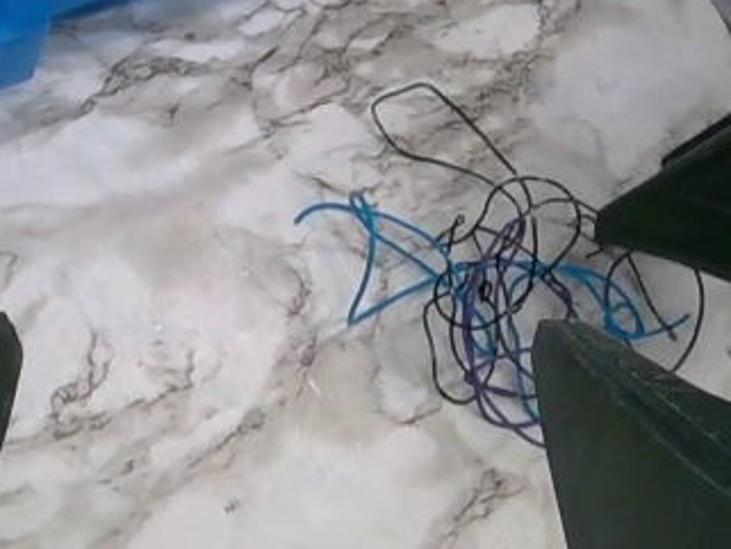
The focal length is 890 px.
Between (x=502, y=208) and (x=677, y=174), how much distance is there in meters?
0.09

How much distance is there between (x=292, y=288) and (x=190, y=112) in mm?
76

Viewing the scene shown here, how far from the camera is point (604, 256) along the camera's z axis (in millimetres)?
407

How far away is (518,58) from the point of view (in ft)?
1.41

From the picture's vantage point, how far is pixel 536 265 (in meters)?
0.39

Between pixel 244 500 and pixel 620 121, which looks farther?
pixel 620 121

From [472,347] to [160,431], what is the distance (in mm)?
130

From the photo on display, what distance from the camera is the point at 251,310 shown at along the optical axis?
1.024 ft

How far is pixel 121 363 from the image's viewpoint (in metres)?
0.28

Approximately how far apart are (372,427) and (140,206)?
0.11 meters

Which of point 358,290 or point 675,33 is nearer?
point 358,290

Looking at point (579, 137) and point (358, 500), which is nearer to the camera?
point (358, 500)

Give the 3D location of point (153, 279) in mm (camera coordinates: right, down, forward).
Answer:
(-72, 1, 299)

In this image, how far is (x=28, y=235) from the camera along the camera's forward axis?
0.28 metres

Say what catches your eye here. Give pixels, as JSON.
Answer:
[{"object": "cables", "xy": [495, 292]}]

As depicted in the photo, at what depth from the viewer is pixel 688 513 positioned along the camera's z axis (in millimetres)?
94

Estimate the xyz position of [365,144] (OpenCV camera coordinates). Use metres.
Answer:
(0.000, -0.053, 0.364)

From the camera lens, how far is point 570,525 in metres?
0.14
